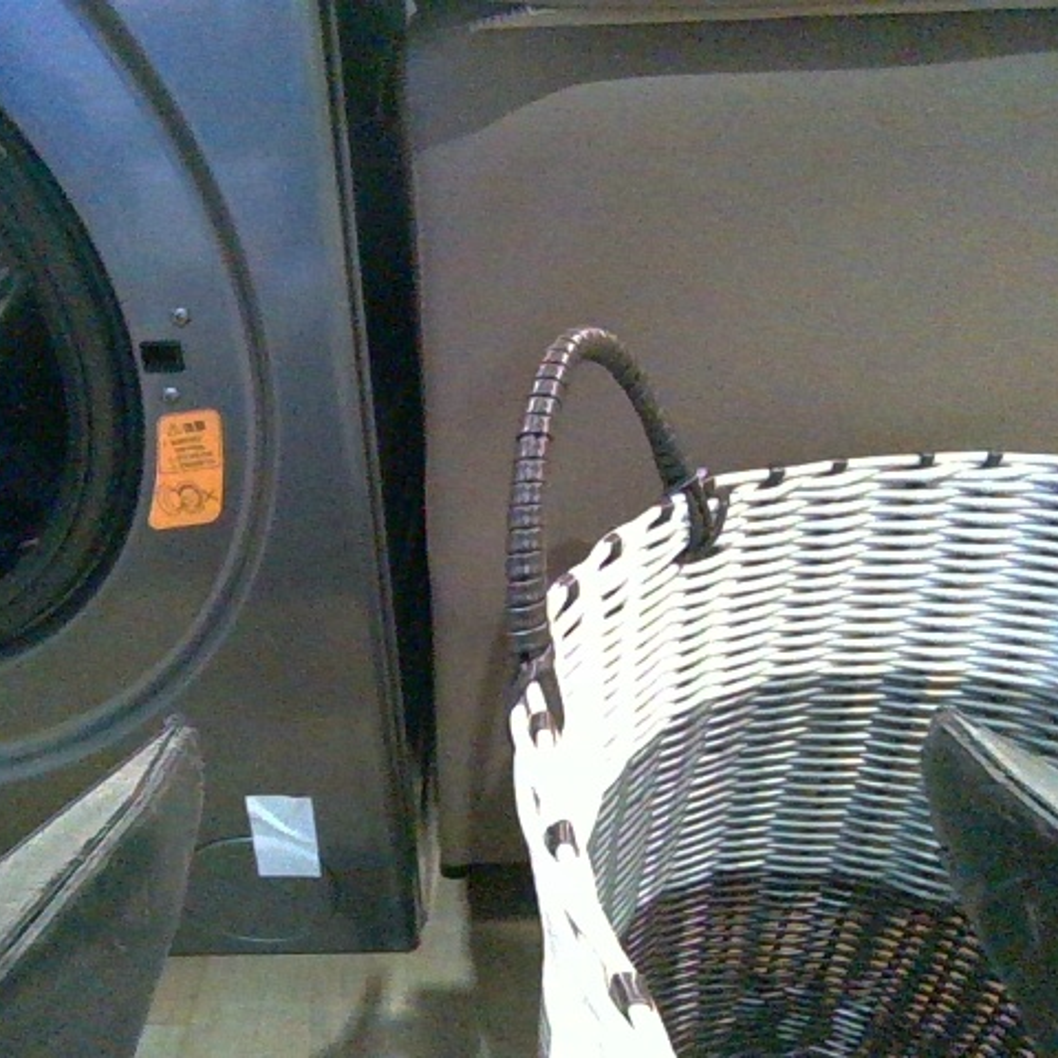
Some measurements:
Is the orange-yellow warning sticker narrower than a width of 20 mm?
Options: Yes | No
No
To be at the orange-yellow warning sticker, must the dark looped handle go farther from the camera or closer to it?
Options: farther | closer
farther
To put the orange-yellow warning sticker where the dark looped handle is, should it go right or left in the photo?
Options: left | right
right
